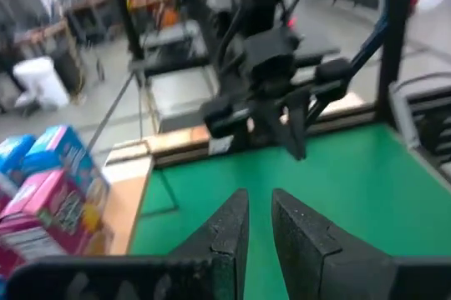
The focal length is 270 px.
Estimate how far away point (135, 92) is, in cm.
342.4
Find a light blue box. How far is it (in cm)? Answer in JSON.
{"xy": [58, 152], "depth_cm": 33.3}
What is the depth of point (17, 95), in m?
3.702
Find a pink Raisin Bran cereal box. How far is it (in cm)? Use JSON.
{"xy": [48, 224], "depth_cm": 24.8}
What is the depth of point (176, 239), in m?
0.512
